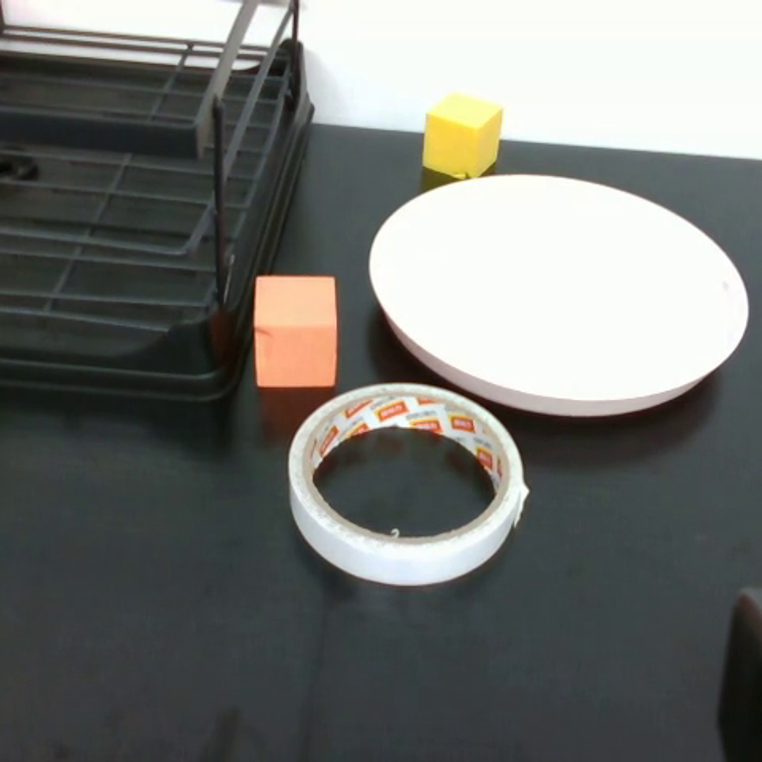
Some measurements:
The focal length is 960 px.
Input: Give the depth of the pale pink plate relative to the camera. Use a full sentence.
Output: From the look of it, the pale pink plate is 52.2cm from the camera.
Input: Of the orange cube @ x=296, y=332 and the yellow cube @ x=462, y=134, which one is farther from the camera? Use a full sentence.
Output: For the yellow cube @ x=462, y=134 versus the orange cube @ x=296, y=332, the deeper object is the yellow cube.
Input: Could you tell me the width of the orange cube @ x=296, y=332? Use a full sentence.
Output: The span of the orange cube @ x=296, y=332 from edge to edge is 3.6cm.
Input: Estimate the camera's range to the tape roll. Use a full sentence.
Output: The tape roll has a depth from the camera of 39.9cm.
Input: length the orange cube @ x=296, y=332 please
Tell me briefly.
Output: Taking its longest dimension, the orange cube @ x=296, y=332 measures about 5.2cm.
